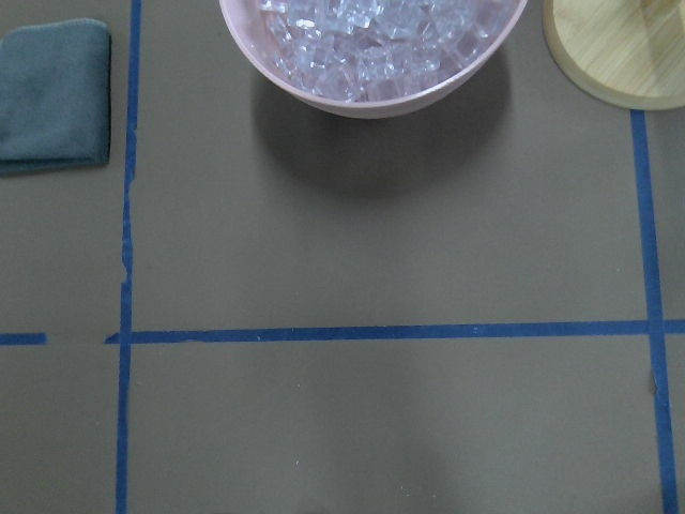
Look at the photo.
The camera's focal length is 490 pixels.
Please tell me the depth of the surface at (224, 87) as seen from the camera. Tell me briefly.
The camera is 0.409 m from the surface at (224, 87).

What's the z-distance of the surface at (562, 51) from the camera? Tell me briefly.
About 0.366 m.

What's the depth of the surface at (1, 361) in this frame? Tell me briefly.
About 0.415 m from the camera.

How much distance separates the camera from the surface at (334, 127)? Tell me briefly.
0.393 m from the camera.

